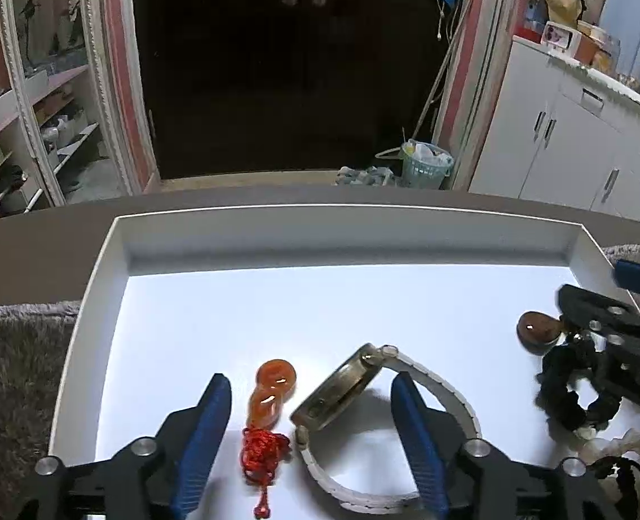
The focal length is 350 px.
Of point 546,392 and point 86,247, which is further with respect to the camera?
point 86,247

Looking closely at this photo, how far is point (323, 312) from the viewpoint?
0.592 feet

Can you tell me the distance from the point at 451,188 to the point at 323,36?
0.949 meters

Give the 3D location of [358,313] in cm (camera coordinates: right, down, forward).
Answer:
(2.1, 2.8, 18.2)

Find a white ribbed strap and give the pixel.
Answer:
(367, 502)

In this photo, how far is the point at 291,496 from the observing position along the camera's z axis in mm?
114

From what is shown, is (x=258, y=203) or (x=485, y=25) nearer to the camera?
(x=258, y=203)

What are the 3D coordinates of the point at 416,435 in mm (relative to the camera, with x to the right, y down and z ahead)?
(26, 47, 83)

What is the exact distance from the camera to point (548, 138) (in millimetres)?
1028

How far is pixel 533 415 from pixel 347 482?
0.346ft

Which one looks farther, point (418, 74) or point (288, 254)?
point (418, 74)

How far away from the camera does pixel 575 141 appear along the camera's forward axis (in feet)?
2.952

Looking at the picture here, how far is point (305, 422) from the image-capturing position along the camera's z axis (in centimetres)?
10.8

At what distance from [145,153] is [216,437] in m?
1.679

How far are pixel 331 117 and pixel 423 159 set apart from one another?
484 mm

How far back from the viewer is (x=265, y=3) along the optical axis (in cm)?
117.4

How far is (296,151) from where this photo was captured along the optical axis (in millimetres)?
1716

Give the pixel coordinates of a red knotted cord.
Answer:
[273, 387]

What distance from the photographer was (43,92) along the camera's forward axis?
1.061 m

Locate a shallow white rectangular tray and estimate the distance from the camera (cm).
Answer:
(101, 296), 15.1 cm
